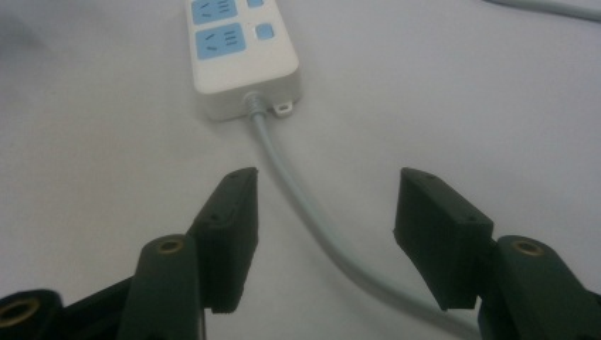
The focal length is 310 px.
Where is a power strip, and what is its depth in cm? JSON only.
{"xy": [243, 53], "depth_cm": 21.2}
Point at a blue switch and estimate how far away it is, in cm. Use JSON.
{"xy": [264, 30], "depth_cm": 22.3}
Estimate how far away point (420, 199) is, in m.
0.085
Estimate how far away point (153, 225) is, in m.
0.184
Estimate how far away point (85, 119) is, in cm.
23.2
